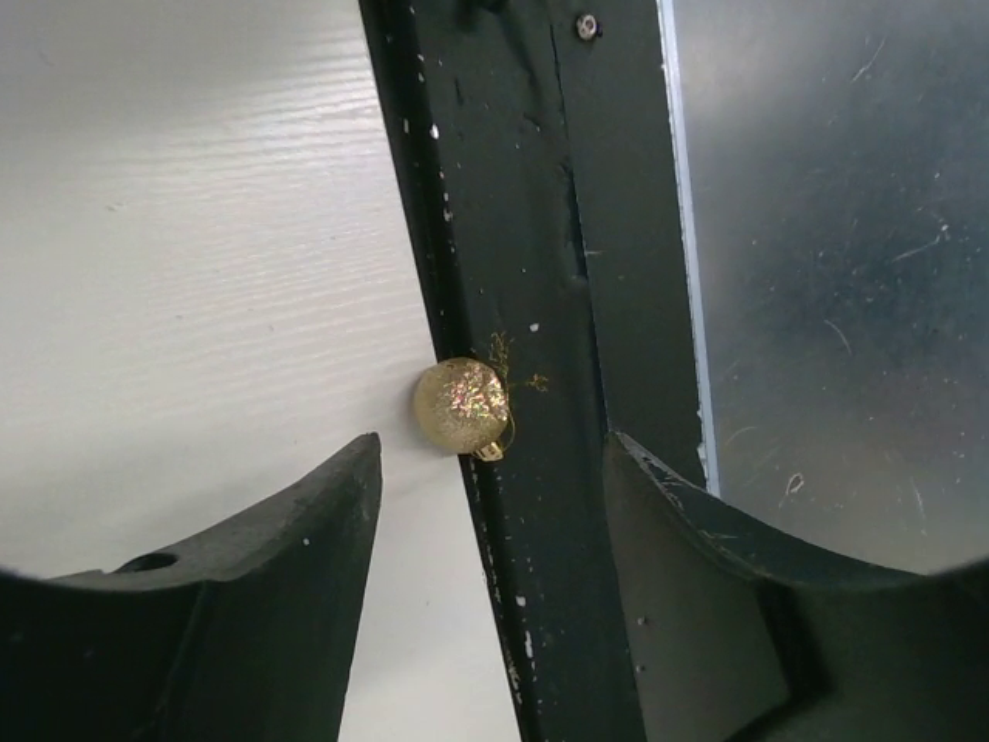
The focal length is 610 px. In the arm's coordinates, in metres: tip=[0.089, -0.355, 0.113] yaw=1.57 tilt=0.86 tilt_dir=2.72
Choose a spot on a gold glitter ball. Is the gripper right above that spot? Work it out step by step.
Gold glitter ball: pixel (461, 401)
Where the gripper would land: (383, 391)
Offset right in the image ≈ 0.024 m
Offset up in the image ≈ -0.002 m
Image right, in the arm's axes = (cos(yaw), sin(yaw)) = (cos(1.57), sin(1.57)) = (0.001, 1.000)
Image up, in the arm's axes = (-sin(yaw), cos(yaw)) = (-1.000, 0.001)
Move = offset right × image right + offset up × image up = 0.024 × (0.001, 1.000) + (-0.002) × (-1.000, 0.001) = (0.002, 0.024) m
New position = tip + move = (0.089, -0.355) + (0.002, 0.024) = (0.091, -0.331) m
Distance to move = √(0.002² + 0.024²) = 0.024 m
Lined up (within 0.02 m)? 0.024 ≥ 0.02, so no
